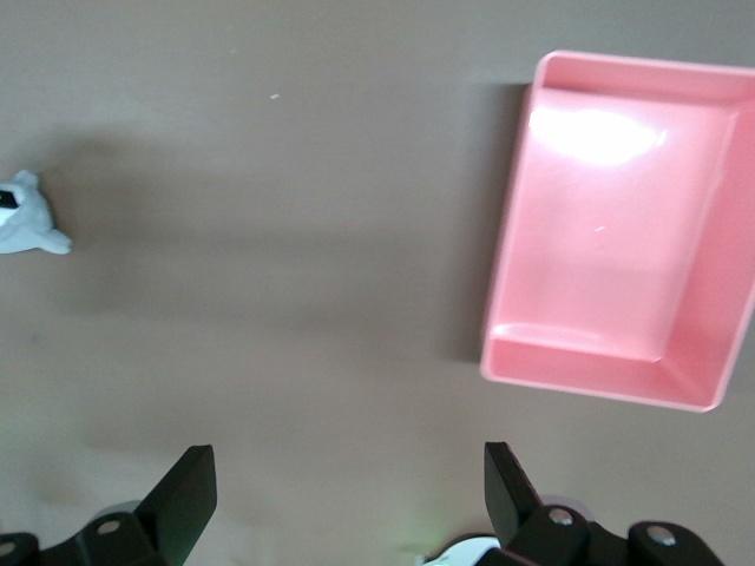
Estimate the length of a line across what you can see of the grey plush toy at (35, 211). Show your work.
Real span ≈ 9.6 cm
Edges: (35, 175), (35, 248)
Span in pixels = 248 − 175 = 73 px
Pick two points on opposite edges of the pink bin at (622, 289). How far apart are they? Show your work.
Real span ≈ 32.2 cm
Edges: (607, 396), (657, 60)
Span in pixels = √((657 − 607)² + (396 − 60)²) = 340 px
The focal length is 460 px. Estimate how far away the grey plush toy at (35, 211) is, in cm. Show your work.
Depth = focal length × real span ÷ span in pixels = 460 × 9.6 ÷ 73 = 60.5 cm
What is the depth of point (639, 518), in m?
0.609
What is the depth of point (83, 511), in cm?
72.5
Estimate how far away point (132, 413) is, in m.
0.666
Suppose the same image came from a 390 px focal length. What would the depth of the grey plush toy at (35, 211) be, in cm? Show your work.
Depth = focal length × real span ÷ span in pixels = 390 × 9.6 ÷ 73 = 51.3 cm
